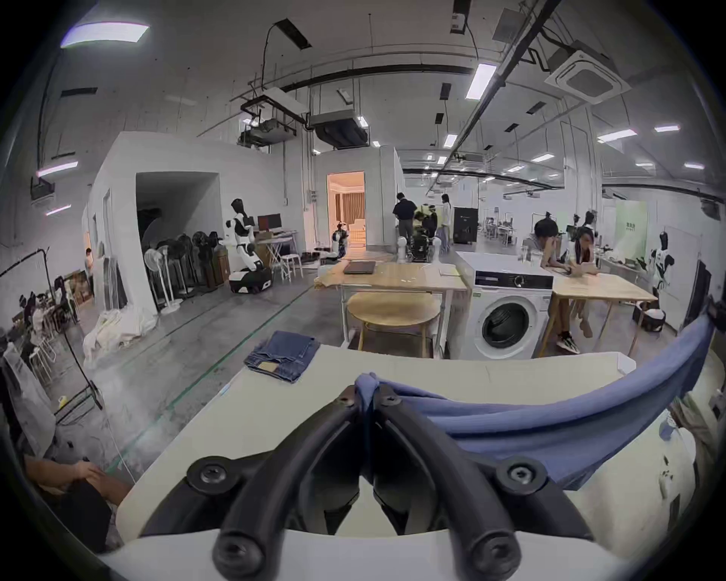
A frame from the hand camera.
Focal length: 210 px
Prompt: So which is further, pixel (505, 351) or pixel (334, 239)? Return JSON.
Response: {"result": "pixel (334, 239)"}

Prompt: Check if pixel (427, 267) is closer to camera than pixel (196, 241). Return JSON.
Response: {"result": true}

Prompt: What's the z-distance of pixel (372, 218) from the camera, in meters? Roughly is fine. Return JSON.
Response: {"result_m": 5.9}

Prompt: Pixel (470, 328) — depth, in meters? Roughly is fine. Return JSON.
Response: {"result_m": 1.3}

Prompt: Estimate the real-world distance between pixel (496, 311) and pixel (470, 328). Use meters. Roughly is fine. Return JSON.
Response: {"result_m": 0.2}

Prompt: Between pixel (372, 218) and pixel (427, 267), what's the distance, in meters? Roughly is fine. Return JSON.
Response: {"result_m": 4.7}

